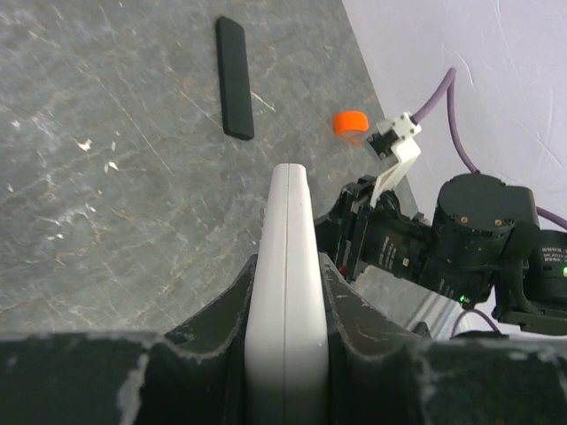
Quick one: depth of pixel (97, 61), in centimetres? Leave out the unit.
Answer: 33
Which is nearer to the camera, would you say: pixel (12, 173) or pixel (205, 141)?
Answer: pixel (12, 173)
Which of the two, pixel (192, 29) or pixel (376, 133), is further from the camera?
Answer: pixel (192, 29)
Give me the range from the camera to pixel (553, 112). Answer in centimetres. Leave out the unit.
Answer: 63
